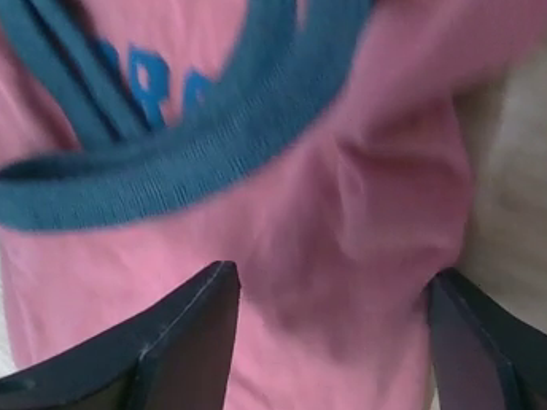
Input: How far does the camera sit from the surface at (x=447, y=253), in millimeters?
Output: 134 mm
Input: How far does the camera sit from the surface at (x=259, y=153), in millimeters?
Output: 152 mm
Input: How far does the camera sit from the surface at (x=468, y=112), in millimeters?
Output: 128 mm
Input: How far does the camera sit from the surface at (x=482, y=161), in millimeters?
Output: 129 mm
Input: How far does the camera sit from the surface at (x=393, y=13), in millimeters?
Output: 122 mm
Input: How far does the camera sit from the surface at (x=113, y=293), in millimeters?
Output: 211 mm
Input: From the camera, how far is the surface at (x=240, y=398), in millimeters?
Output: 187 mm
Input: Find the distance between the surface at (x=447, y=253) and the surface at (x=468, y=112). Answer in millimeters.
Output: 31 mm
